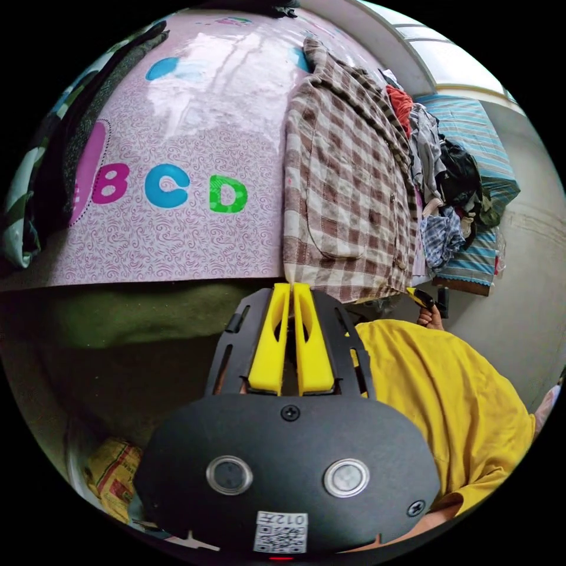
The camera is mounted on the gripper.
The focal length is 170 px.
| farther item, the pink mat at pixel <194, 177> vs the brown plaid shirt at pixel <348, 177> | The brown plaid shirt |
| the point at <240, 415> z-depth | 4 cm |
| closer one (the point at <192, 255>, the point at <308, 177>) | The point at <192, 255> |
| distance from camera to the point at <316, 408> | 5 cm |
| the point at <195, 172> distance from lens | 14 cm |
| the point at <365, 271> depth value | 36 cm |
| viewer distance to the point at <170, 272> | 14 cm |
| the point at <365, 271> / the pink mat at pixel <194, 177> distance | 37 cm |
